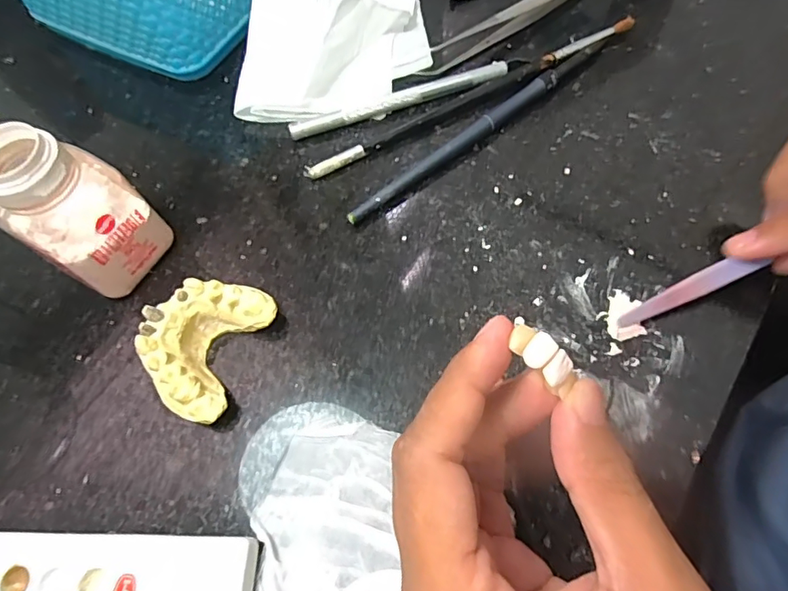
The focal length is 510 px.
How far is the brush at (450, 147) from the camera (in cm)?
24.5
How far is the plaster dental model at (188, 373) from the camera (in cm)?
20.1
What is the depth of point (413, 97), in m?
0.26
